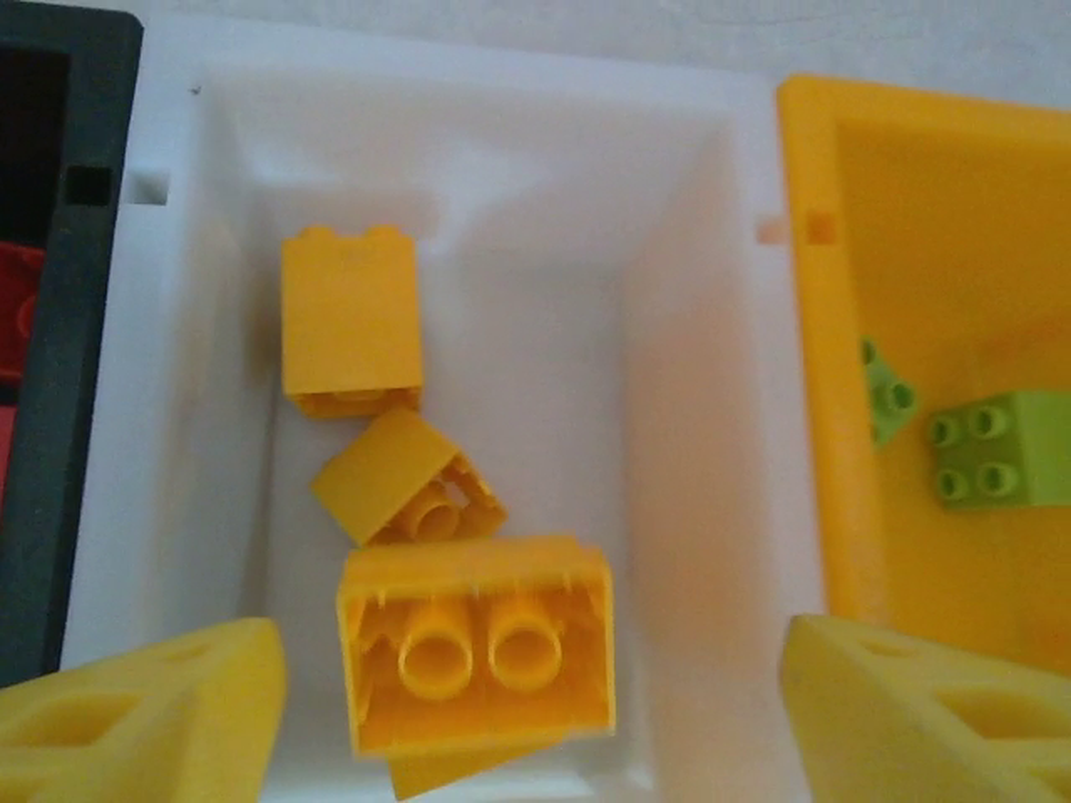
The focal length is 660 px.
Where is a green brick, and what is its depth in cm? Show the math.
Location: (1001, 447)
Edges: (998, 396), (1002, 508)
Apparent size = sqrt((1002 - 998)^2 + (508 - 396)^2) = 112 px
True size ≈ 3.1 cm
Depth = focal length * true size / apparent size = 660 * 3.1 / 112 = 18.3 cm
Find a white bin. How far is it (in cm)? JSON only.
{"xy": [593, 204], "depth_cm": 15.6}
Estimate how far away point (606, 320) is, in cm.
19.9
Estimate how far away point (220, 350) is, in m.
0.13
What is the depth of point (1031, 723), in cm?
6.7
